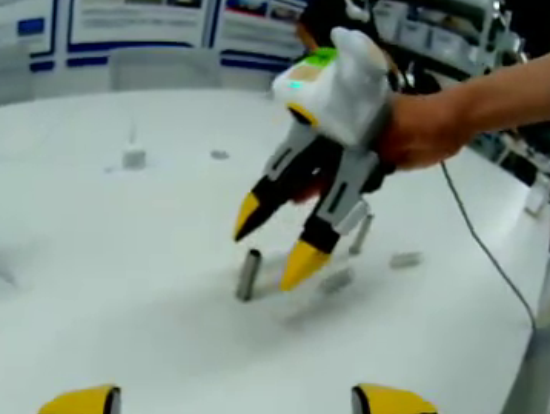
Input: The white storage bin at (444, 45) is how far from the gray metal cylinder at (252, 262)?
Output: Looks like 2.70 m.
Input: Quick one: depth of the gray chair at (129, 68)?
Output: Roughly 0.95 m.
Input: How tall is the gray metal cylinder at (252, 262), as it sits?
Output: It's 0.05 m tall.
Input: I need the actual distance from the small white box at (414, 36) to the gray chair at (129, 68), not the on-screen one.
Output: Best guess: 2.39 m.
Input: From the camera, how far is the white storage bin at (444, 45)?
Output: 1.81 m, roughly.
